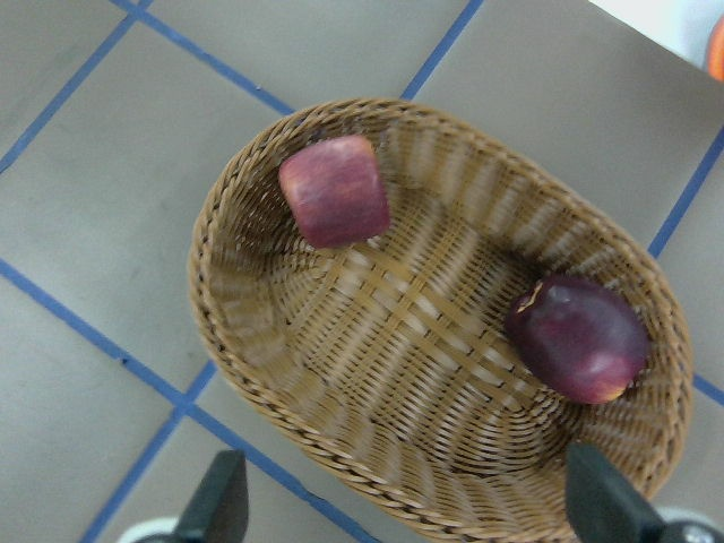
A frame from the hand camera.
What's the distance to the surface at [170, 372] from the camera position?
0.403 m.
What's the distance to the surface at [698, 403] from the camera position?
0.404 m.
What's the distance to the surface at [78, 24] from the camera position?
0.452 m.
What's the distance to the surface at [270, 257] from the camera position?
0.405 m.
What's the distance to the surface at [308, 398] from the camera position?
0.362 m.
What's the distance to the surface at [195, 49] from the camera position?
0.448 m.
